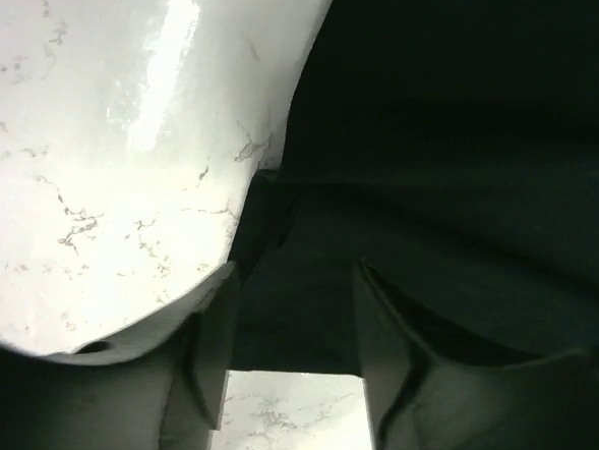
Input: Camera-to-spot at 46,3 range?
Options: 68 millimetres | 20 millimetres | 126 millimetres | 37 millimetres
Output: 126 millimetres
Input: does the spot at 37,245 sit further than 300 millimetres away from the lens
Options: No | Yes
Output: No
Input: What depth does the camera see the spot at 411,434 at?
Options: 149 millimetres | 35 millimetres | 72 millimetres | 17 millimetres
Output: 72 millimetres
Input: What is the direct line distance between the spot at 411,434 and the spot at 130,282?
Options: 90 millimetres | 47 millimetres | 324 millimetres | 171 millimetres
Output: 171 millimetres
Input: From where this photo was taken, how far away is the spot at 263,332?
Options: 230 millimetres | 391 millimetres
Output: 230 millimetres
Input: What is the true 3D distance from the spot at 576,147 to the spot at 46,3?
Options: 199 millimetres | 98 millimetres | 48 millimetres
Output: 199 millimetres
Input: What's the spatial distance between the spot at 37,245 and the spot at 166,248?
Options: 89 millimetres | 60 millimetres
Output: 60 millimetres
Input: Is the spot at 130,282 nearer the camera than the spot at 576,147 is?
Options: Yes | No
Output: No
